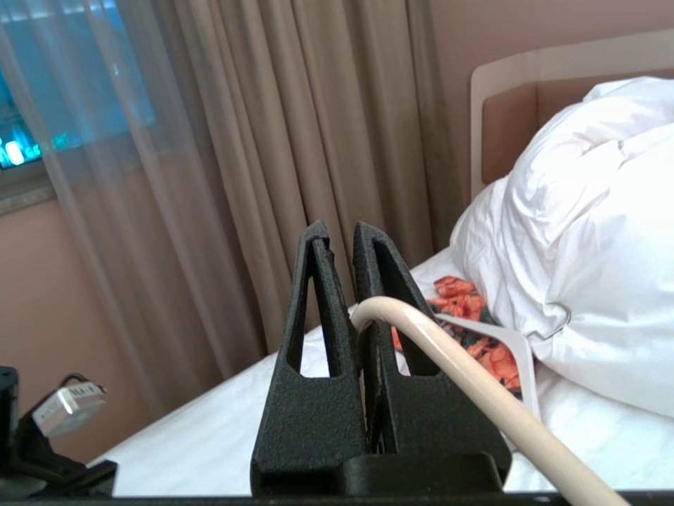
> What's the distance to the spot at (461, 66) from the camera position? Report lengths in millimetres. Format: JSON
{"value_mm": 2000}
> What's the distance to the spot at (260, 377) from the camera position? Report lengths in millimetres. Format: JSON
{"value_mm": 1121}
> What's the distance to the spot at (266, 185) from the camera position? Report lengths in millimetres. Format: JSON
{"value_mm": 1746}
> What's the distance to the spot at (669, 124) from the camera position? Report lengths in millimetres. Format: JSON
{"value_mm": 968}
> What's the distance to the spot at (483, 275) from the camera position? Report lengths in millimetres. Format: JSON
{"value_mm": 1130}
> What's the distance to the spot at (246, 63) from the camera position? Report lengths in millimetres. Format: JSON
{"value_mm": 1575}
